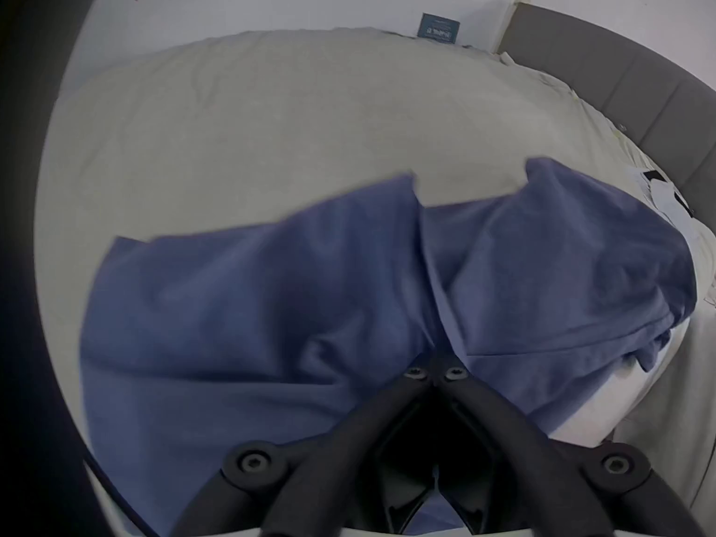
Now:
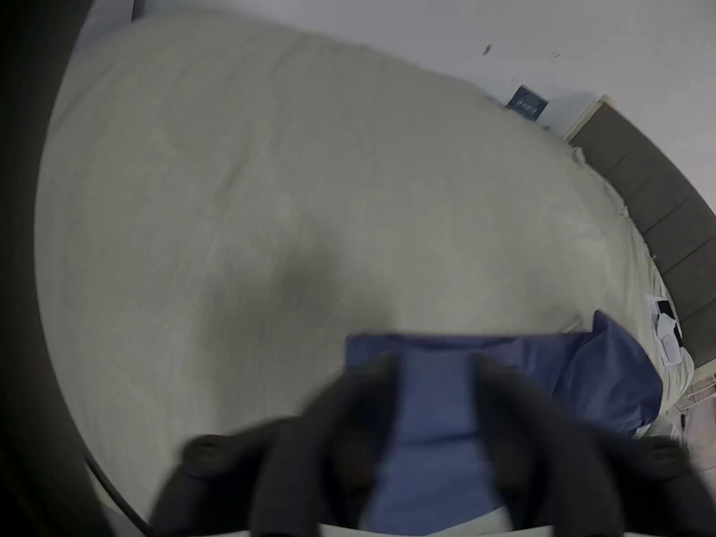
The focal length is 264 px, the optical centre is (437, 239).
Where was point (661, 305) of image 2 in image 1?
[648, 175]
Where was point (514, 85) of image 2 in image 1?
[416, 16]
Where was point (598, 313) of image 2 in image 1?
[531, 160]
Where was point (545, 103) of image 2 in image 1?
[457, 24]
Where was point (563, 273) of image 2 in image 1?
[477, 140]
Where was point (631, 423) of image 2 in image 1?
[655, 320]
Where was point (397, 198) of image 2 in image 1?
[221, 116]
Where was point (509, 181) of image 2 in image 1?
[392, 75]
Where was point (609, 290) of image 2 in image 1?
[564, 158]
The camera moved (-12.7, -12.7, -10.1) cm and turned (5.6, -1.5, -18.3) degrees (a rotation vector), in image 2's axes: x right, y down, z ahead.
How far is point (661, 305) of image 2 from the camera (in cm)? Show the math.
Same point in image 1: (648, 175)
Lens distortion: too large to triangulate
Depth ≈ 56.9 cm
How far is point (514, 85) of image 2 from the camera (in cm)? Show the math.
Same point in image 1: (416, 16)
Lens distortion: too large to triangulate
Depth ≈ 101.7 cm
